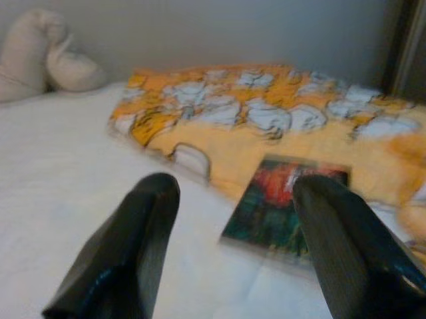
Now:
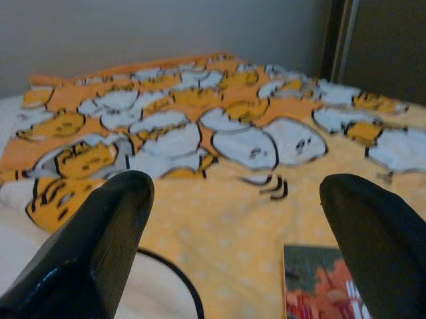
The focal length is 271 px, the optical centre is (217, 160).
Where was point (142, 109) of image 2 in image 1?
[205, 93]
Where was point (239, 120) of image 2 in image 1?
[272, 104]
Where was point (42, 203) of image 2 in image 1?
[138, 125]
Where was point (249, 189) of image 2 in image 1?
[258, 131]
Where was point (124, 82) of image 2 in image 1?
[197, 76]
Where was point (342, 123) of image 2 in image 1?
[348, 111]
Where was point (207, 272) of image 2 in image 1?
[218, 157]
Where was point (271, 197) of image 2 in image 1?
[271, 137]
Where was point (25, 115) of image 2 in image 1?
[128, 91]
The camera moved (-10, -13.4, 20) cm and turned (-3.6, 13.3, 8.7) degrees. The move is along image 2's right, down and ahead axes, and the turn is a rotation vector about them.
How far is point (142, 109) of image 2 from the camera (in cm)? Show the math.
In image 1: (205, 93)
Lens distortion: small
With the camera's turn undone = (205, 93) rotated by (3.6, -13.3, -8.7) degrees = (127, 79)
Parallax in y = 79 - 109 = -30 px
Pixels from centre = 79 - 160 = -81 px
Depth = (focal length · move down - pixels from centre · move ahead) / parallax = (271 · (-13.4) - (-81) · 20) / (-30) = (-3631.4 - (-1620)) / (-30) = -2011.4 / (-30) = 67.0 cm
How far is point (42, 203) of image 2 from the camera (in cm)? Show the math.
In image 1: (138, 125)
Lens distortion: small
With the camera's turn undone = (138, 125) rotated by (3.6, -13.3, -8.7) degrees = (56, 122)
Parallax in y = 122 - 203 = -81 px
Pixels from centre = 122 - 160 = -38 px
Depth = (focal length · move down - pixels from centre · move ahead) / parallax = (271 · (-13.4) - (-38) · 20) / (-81) = (-3631.4 - (-760)) / (-81) = -2871.4 / (-81) = 35.4 cm
